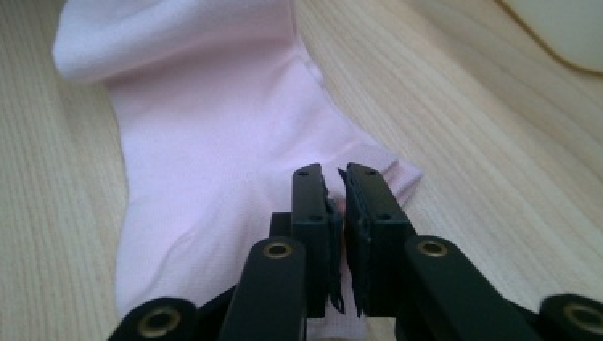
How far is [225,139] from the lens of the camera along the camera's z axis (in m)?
0.122

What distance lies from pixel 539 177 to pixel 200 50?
13.5 cm

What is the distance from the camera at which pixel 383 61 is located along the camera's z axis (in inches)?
6.20

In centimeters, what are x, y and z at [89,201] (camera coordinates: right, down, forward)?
(-7.8, 1.2, 12.9)

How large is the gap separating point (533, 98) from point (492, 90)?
0.056 ft

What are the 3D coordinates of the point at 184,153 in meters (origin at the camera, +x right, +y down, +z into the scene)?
(-0.040, -0.006, 0.120)

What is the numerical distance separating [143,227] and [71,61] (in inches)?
2.12

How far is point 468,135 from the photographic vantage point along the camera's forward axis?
140mm

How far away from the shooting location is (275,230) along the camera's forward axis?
0.075 meters

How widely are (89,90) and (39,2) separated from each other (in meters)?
0.069

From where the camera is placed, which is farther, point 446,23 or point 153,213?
point 446,23

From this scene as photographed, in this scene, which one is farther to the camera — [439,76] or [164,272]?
[439,76]

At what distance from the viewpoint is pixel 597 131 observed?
0.141 m

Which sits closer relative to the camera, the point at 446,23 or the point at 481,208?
the point at 481,208

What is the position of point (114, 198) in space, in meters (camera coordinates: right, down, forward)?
(-0.068, 0.010, 0.127)

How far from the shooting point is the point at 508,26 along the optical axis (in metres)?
0.167

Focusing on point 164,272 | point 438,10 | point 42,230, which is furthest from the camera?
point 438,10

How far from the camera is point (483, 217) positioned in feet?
0.410

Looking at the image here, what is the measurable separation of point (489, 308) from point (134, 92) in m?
0.129

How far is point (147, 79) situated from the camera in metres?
0.129

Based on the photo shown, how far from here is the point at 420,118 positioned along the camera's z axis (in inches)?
5.67

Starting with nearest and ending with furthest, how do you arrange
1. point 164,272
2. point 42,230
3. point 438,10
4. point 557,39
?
point 164,272 < point 42,230 < point 557,39 < point 438,10

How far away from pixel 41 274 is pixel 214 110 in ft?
0.263
